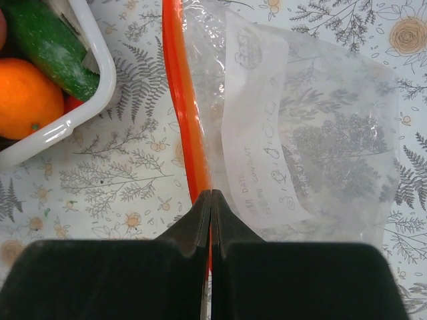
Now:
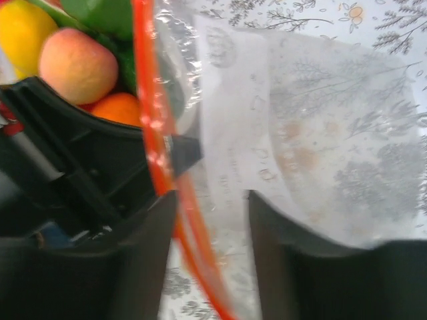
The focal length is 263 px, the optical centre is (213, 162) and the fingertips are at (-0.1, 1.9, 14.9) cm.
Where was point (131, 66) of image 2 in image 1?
[26, 24]
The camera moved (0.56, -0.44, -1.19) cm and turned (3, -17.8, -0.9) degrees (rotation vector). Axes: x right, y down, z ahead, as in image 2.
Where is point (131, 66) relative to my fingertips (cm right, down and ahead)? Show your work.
In image 1: (26, 24)
Lens distortion: small
Without the rotation = (26, 24) rotated by (-3, 17.8, 0.9) degrees = (134, 57)
Disparity in y = 57 − 66 = -9 px, too small to triangulate
Depth by eye ≈ 28.5 cm
Right of the camera ≈ -9.0 cm
Down from the camera ≈ -10.6 cm
From the fingertips = (right, down, depth) − fingertips = (-9.0, -10.6, 28.5) − (-0.1, 1.9, 14.9) = (-8.9, -12.5, 13.6) cm
If I closed now, would that point be between the fingertips? no
